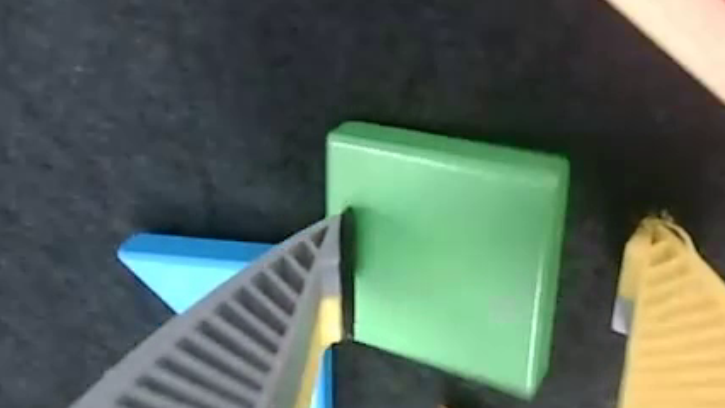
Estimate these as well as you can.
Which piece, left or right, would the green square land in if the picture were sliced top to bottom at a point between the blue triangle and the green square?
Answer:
right
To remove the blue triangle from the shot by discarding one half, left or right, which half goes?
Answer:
left
